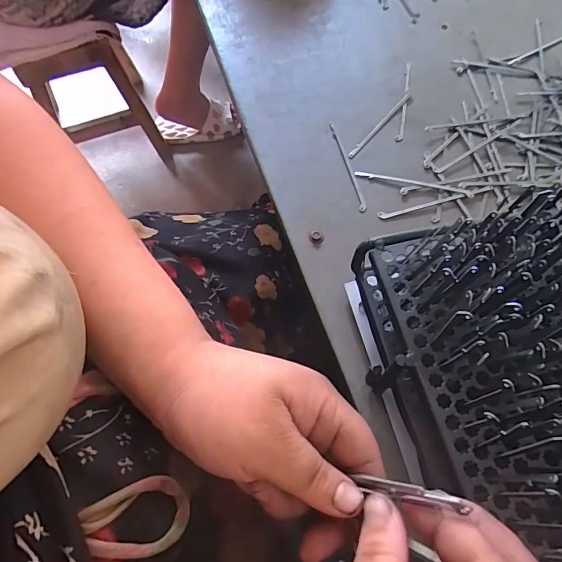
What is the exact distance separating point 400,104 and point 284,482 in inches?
15.60

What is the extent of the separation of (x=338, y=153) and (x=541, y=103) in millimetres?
231

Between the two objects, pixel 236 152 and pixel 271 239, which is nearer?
pixel 271 239

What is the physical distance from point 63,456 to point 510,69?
1.833 ft

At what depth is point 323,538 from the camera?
7.92 inches

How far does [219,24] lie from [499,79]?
32.5 centimetres

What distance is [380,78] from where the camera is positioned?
18.04 inches

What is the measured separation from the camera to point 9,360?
12.1 centimetres

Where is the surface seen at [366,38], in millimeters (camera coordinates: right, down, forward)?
(99, -282, 481)

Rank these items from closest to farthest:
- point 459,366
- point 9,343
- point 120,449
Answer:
point 9,343 < point 120,449 < point 459,366

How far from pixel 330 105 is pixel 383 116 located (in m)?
0.057

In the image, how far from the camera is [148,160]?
1.018m

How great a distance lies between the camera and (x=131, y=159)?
1.011 meters

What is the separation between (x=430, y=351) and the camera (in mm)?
246

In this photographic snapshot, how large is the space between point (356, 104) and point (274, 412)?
0.364 metres

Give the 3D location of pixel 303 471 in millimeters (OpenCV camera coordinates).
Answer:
(10, 87, 188)

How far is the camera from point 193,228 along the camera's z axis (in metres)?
0.458

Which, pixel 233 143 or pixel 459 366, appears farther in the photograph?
pixel 233 143

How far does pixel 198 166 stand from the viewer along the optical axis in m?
1.025

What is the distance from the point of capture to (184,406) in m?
0.197

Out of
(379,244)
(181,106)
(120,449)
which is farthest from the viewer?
(181,106)

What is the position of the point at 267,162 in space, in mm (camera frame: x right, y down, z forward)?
(-13, -119, 413)
